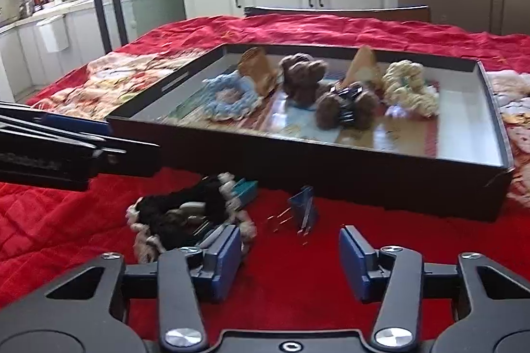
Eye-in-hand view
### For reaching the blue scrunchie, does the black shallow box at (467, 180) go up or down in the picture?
Up.

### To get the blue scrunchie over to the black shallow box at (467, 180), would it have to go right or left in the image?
Right.

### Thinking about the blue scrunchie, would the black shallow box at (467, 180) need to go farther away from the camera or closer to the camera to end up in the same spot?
Farther.

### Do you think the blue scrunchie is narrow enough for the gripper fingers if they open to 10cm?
Yes.

